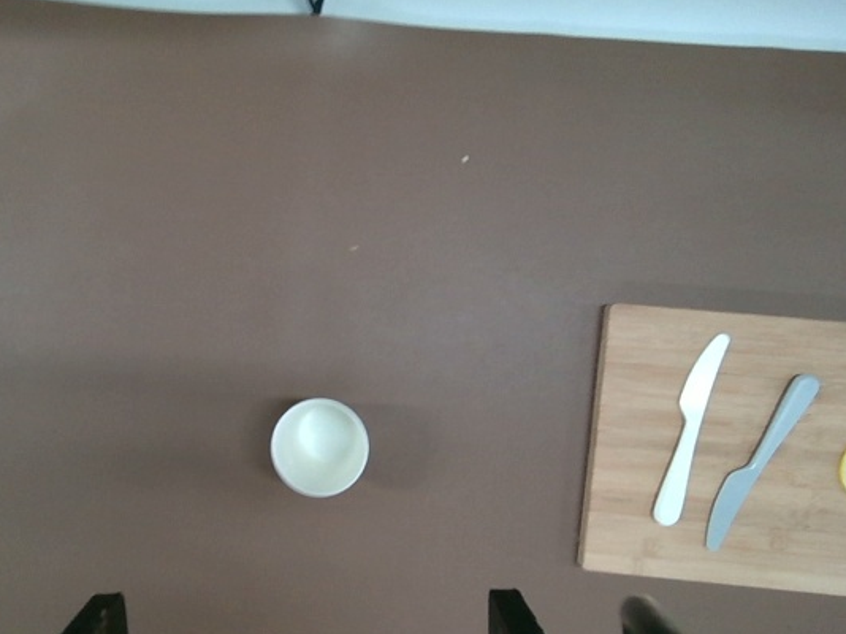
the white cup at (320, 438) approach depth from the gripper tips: 14.1 inches
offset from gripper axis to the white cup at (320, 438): left by 0.3 inches, down by 1.4 inches
